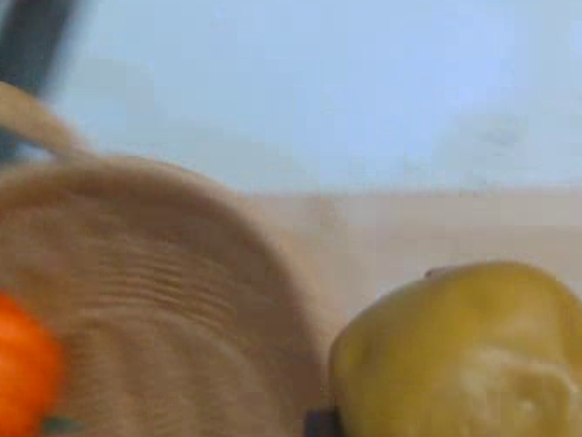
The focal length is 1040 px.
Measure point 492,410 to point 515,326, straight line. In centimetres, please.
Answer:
1.4
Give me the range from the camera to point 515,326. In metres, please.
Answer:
0.160
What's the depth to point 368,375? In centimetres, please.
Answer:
16.5
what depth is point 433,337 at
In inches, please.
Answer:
6.3
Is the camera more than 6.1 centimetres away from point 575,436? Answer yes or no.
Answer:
Yes.
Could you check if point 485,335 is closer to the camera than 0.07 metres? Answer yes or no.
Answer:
No.
